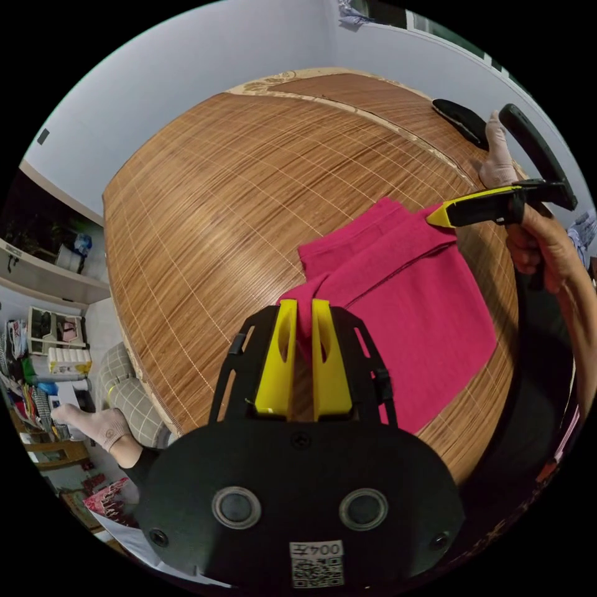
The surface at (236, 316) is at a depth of 0.268 metres.
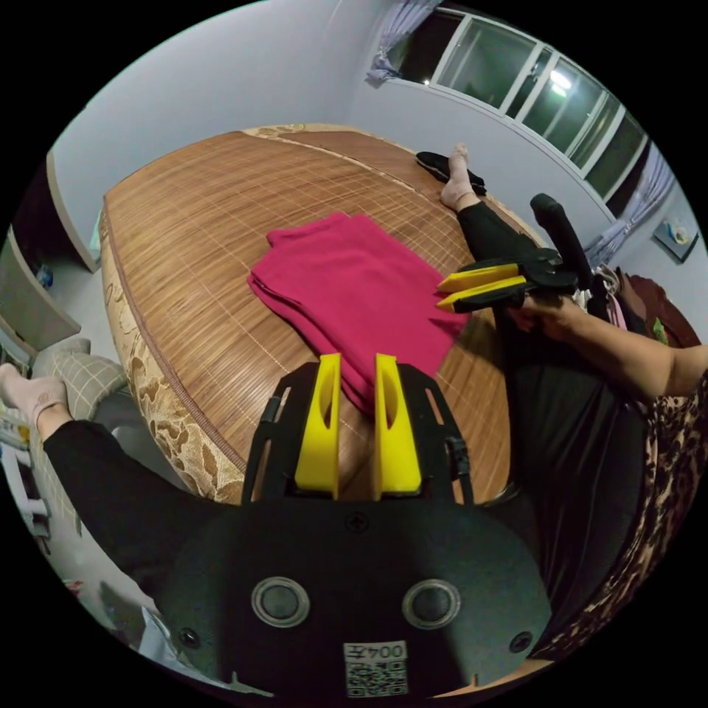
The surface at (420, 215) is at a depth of 0.535 metres.
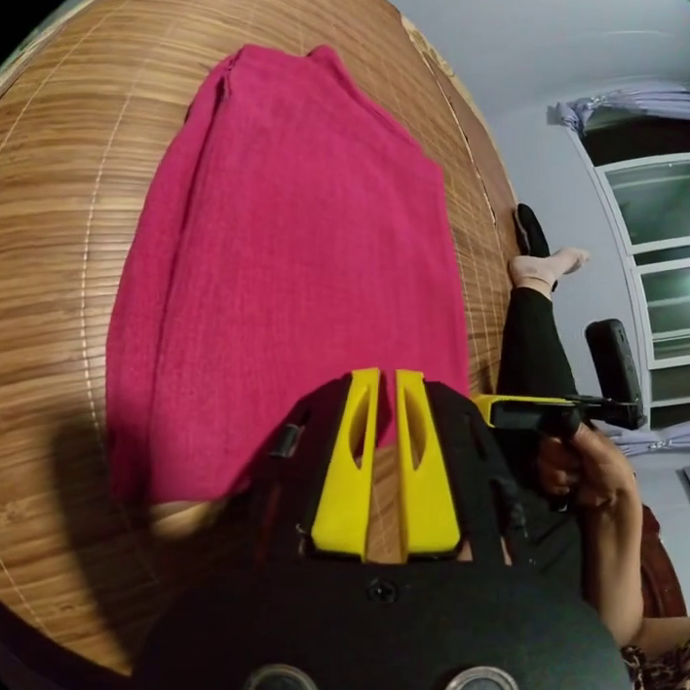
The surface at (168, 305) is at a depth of 0.112 metres.
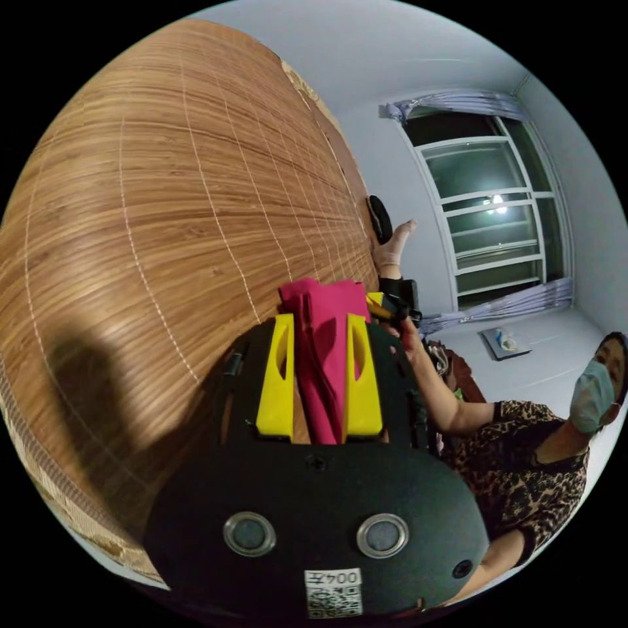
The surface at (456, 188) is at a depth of 1.613 metres.
